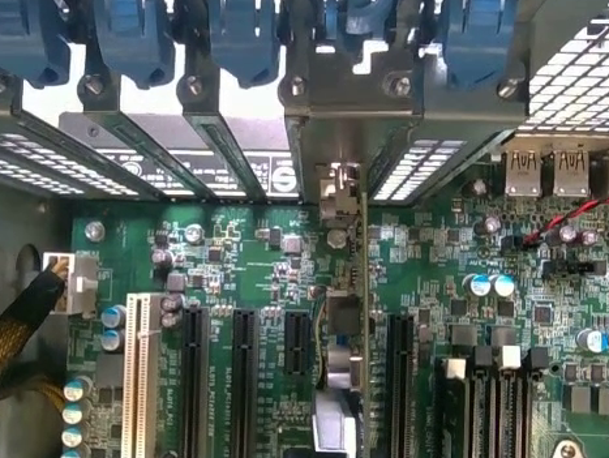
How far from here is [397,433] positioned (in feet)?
0.64

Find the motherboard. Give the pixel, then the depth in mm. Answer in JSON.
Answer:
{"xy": [254, 264], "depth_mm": 210}

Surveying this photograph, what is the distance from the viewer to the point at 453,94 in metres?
0.10

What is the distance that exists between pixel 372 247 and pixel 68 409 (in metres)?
0.14

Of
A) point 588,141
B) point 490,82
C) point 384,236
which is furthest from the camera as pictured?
point 384,236

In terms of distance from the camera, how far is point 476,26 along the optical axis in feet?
0.29

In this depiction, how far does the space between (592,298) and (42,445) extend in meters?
0.23

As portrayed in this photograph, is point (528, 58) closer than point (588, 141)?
Yes

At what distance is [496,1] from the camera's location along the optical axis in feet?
0.29

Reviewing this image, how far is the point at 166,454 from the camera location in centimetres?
20.0

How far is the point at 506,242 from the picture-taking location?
20.9cm

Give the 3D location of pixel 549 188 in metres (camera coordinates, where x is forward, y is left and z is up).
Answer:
(0.198, -0.093, 0.015)

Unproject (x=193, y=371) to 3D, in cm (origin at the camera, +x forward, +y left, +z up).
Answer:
(20.3, 4.5, -5.8)

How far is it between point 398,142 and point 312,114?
26 millimetres

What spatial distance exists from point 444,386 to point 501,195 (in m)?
0.08

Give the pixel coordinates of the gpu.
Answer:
(344, 368)

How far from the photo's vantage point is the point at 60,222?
21.6 cm

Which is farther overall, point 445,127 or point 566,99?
point 566,99

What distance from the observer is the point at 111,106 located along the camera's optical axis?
0.347 ft
